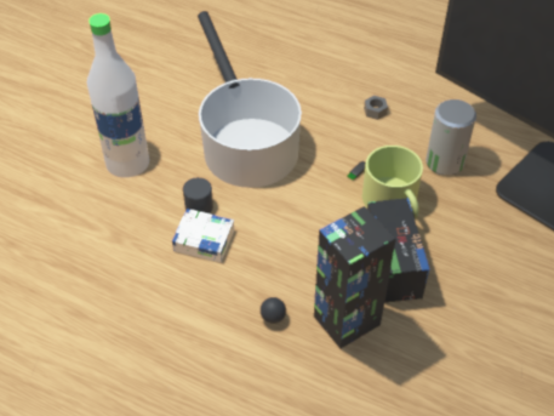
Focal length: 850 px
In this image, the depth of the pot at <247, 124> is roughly 1.53 meters.
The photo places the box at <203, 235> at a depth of 1.34 meters.
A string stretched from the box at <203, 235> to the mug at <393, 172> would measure 0.35 meters.
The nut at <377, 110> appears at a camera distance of 1.53 meters.
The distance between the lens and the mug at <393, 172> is 1.44 meters.
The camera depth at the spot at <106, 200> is 1.42 meters.
